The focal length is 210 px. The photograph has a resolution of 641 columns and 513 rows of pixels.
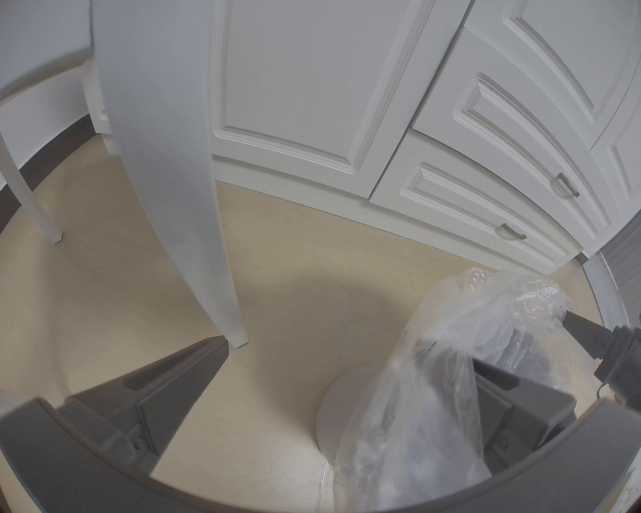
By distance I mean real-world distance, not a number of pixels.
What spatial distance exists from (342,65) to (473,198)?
1.223ft

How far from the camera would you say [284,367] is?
30.1cm

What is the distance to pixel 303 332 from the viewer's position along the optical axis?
339mm

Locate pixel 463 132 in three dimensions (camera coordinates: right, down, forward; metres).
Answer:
(0.243, -0.205, 0.265)

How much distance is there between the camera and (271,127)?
0.332 metres

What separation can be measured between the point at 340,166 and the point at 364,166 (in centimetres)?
4.9

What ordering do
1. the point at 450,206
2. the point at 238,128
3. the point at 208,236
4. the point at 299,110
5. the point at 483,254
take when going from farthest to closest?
the point at 483,254
the point at 450,206
the point at 238,128
the point at 299,110
the point at 208,236

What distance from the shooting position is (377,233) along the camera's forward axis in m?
0.511

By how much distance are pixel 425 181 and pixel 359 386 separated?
1.289 ft

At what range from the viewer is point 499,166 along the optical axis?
0.958 feet

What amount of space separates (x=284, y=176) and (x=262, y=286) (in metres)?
0.241

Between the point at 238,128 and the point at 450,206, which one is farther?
the point at 450,206

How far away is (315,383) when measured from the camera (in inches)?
11.76

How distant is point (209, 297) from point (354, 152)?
345mm

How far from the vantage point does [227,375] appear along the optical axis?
0.886 ft

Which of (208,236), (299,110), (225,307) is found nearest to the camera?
(208,236)

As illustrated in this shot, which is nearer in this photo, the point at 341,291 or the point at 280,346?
the point at 280,346

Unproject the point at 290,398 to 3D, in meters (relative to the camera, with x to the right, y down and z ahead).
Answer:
(-0.045, 0.215, 0.277)

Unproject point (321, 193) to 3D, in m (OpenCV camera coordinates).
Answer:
(0.003, -0.143, 0.453)

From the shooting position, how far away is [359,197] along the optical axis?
44.5 centimetres

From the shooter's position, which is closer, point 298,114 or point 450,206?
point 298,114

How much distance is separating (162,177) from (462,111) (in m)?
0.393

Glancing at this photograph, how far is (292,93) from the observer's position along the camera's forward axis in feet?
0.905
